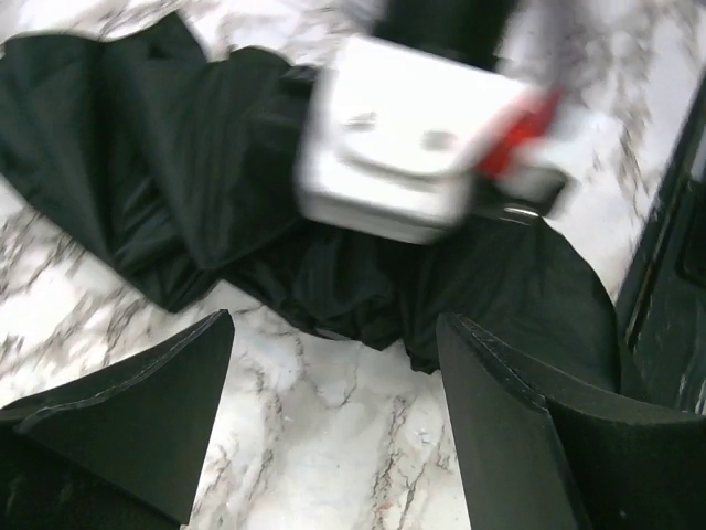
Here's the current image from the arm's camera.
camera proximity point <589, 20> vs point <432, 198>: Point <432, 198>.
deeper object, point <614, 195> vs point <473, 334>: Point <614, 195>.
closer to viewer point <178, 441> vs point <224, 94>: Point <178, 441>.
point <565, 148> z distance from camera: 399 mm.
